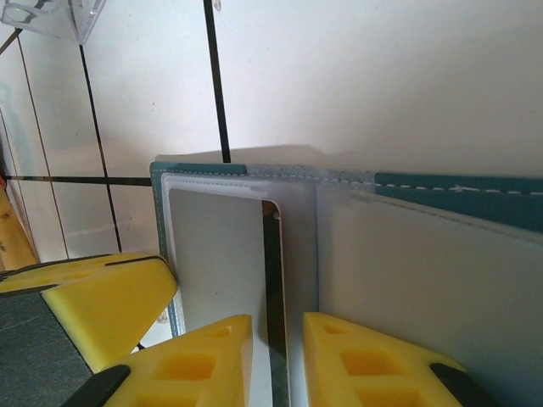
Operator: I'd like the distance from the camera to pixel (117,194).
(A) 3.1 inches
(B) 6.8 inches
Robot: B
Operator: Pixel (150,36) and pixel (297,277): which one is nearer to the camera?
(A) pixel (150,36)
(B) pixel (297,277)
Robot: B
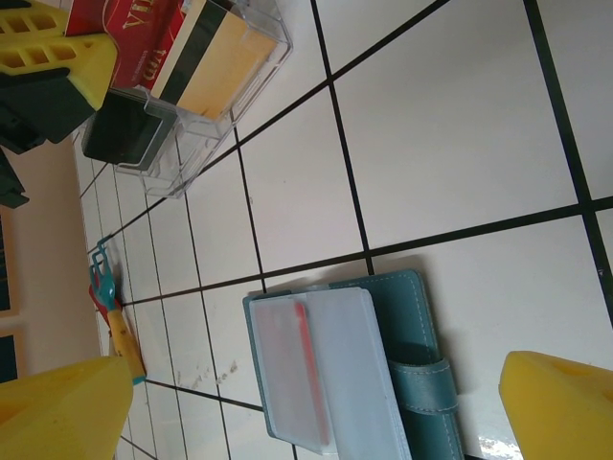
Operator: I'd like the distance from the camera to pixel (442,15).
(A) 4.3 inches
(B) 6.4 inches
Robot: B
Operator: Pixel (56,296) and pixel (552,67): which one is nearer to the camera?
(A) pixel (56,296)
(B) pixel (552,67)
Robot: B
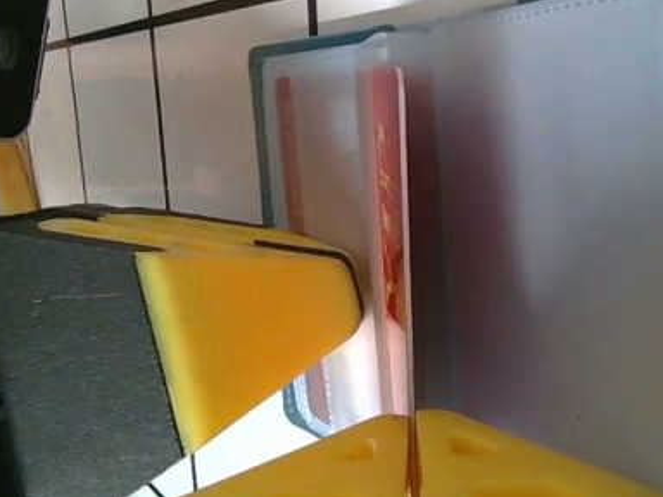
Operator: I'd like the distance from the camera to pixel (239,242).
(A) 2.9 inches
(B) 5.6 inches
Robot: B
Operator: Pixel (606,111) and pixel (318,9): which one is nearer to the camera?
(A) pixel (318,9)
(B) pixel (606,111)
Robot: B
